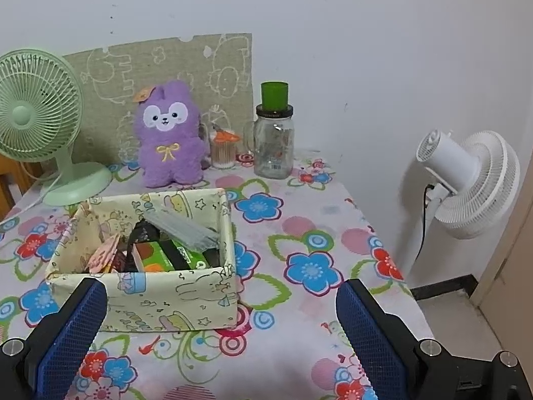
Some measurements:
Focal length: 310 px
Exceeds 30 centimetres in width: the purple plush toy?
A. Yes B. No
B. No
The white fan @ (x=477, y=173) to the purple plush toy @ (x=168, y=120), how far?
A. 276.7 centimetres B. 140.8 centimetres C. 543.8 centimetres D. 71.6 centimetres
D. 71.6 centimetres
